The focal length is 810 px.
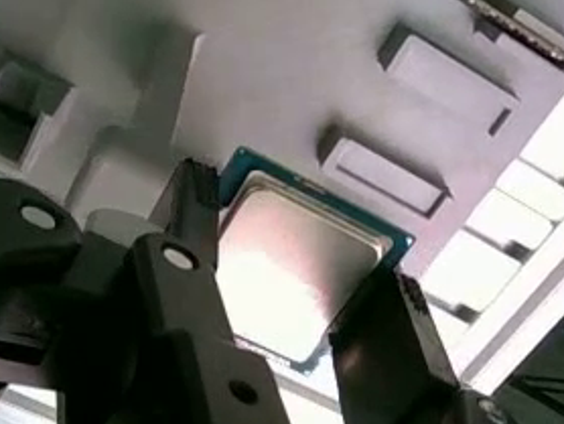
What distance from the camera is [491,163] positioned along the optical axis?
0.36 metres

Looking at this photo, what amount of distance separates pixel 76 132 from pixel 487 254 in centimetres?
19.7

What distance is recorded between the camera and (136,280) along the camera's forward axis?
4.08 inches

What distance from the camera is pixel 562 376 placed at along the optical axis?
1.49 metres

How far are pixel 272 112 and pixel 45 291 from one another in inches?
9.72

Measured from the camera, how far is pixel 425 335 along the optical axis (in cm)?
13.6

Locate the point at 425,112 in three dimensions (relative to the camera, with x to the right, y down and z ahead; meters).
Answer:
(0.059, -0.040, 0.345)

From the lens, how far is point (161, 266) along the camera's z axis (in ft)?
0.35

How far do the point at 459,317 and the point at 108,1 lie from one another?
22.2 cm

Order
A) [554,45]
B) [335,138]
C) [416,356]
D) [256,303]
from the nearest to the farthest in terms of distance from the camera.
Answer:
[416,356], [256,303], [554,45], [335,138]

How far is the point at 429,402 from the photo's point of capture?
0.413ft

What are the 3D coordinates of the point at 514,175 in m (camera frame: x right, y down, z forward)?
(0.103, -0.015, 0.369)

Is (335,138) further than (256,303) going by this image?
Yes

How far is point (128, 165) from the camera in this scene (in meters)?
0.20

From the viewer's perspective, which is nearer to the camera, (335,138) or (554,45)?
(554,45)

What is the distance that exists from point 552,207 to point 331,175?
109mm

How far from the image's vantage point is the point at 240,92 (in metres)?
0.34

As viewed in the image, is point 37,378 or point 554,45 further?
point 554,45

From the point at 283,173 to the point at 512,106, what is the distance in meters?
0.22

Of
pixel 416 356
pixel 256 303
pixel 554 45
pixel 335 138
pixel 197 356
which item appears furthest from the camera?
pixel 335 138

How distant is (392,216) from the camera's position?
36.5 centimetres

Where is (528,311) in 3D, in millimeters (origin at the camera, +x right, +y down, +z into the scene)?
(121, 50, 401)
